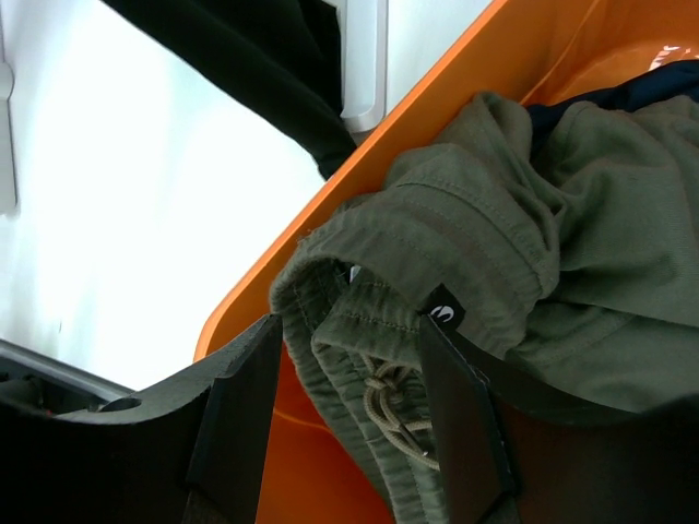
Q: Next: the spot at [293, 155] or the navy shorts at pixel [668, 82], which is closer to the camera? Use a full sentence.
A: Of the spot at [293, 155] and the navy shorts at pixel [668, 82], the lower depth value goes to the navy shorts at pixel [668, 82].
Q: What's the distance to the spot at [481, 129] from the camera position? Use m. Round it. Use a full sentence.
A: The photo places the spot at [481, 129] at a depth of 0.20 meters.
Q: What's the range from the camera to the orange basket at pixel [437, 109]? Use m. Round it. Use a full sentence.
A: Measured from the camera, the orange basket at pixel [437, 109] is 0.21 meters away.
